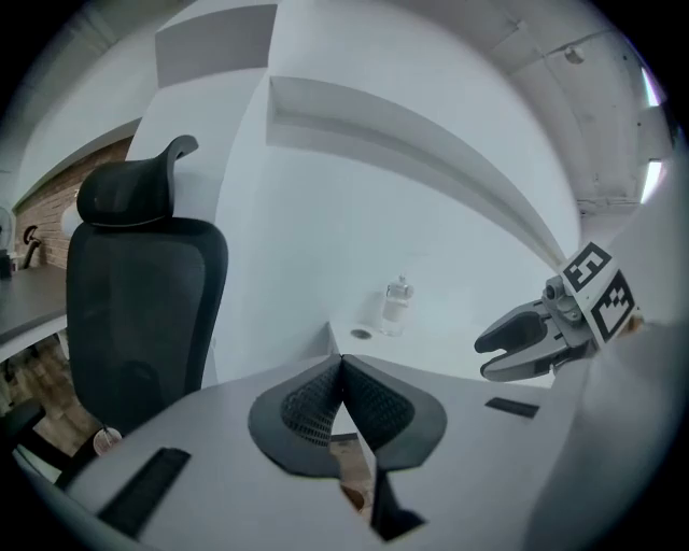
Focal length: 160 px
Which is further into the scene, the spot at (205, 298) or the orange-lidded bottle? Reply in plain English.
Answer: I can't see the orange-lidded bottle here.
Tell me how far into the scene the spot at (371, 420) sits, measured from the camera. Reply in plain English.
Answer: Seen from the camera, the spot at (371, 420) lies at a depth of 6.5 cm.
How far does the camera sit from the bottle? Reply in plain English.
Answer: The bottle sits 49.0 cm from the camera.
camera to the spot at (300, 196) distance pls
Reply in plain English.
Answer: In camera coordinates, the spot at (300, 196) has a depth of 44.6 cm.
